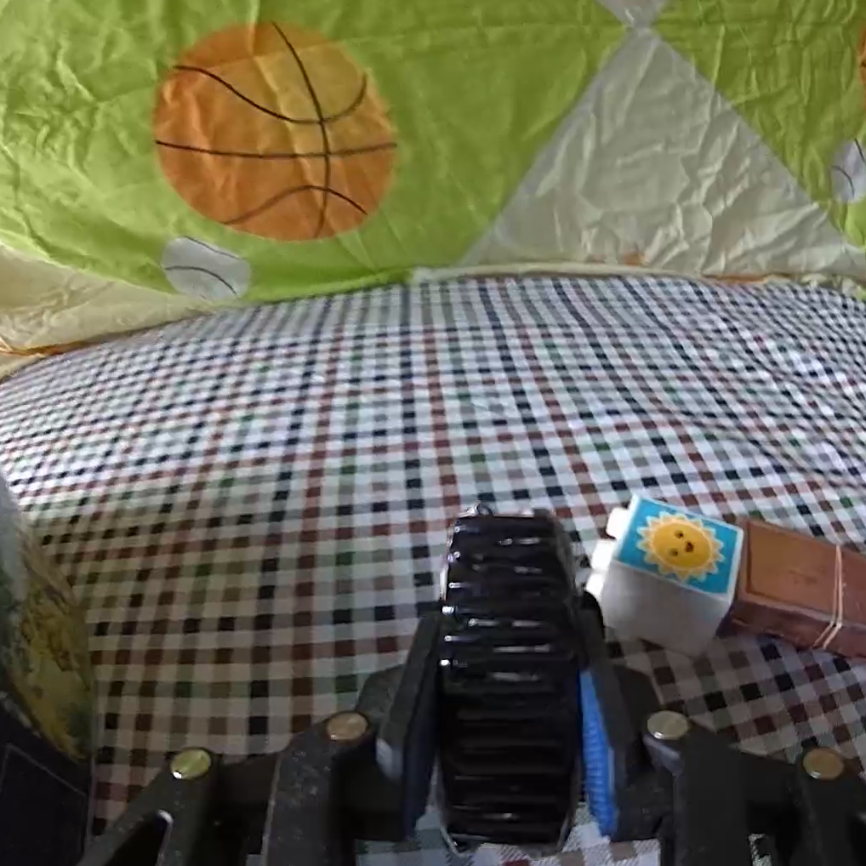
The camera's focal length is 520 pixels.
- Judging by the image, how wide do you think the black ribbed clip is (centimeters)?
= 2.7
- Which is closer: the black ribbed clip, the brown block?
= black ribbed clip
